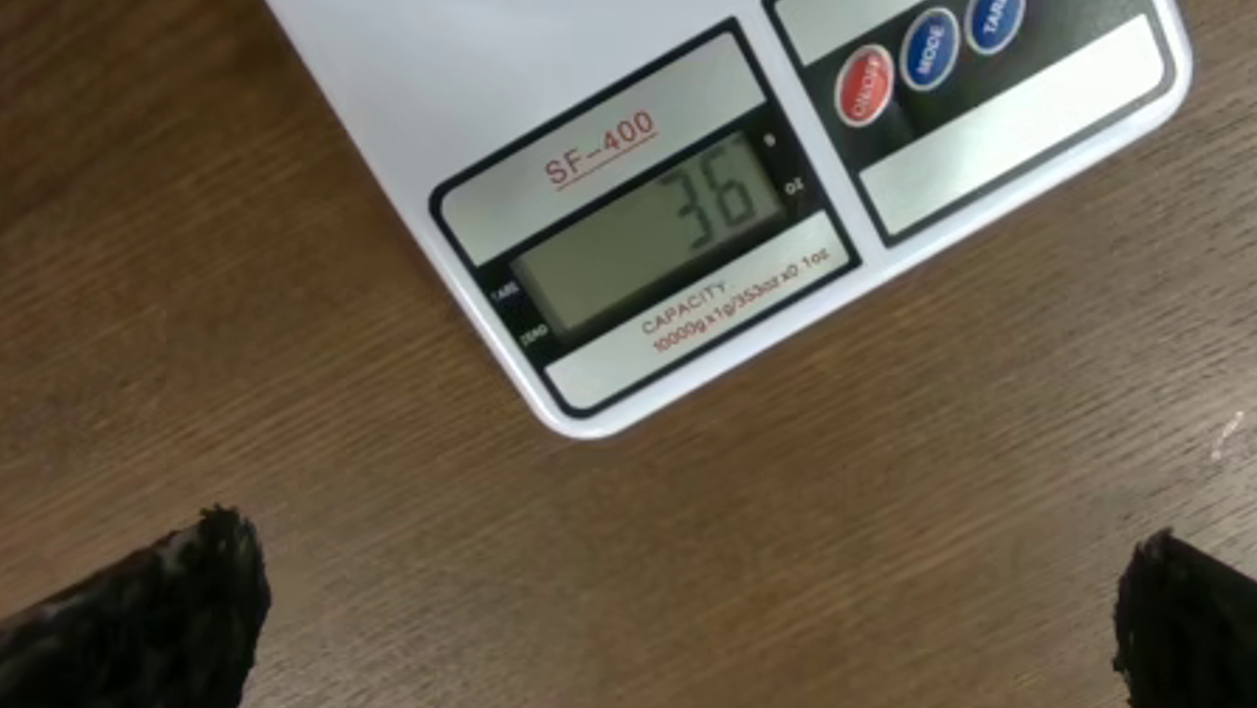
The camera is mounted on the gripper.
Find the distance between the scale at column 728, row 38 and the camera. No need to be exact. Depth: 17 cm.
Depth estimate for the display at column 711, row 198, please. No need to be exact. 18 cm, roughly.
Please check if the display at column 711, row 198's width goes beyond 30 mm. No
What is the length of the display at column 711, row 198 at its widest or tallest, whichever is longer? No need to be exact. About 5 cm, I think.
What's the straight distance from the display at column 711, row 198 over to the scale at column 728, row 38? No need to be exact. About 3 cm.
